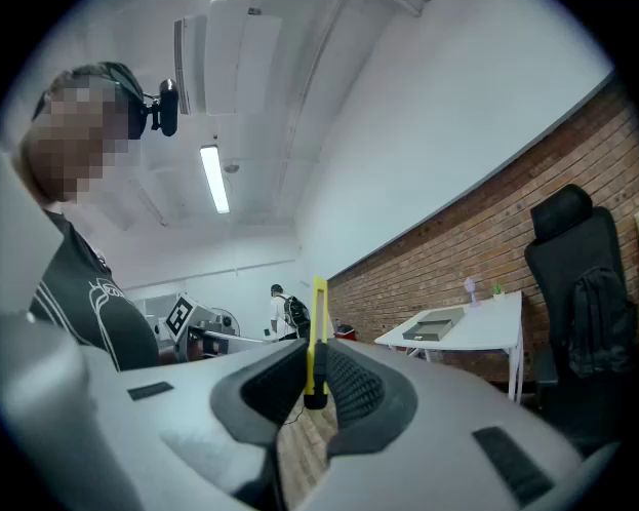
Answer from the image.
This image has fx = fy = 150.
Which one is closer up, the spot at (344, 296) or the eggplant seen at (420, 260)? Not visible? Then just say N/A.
N/A
what's the real distance the yellow utility knife seen at (318, 311) to the spot at (441, 312)
I need it in metres. Just the number. Not visible? Then just say N/A.
1.1
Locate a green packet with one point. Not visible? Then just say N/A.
N/A
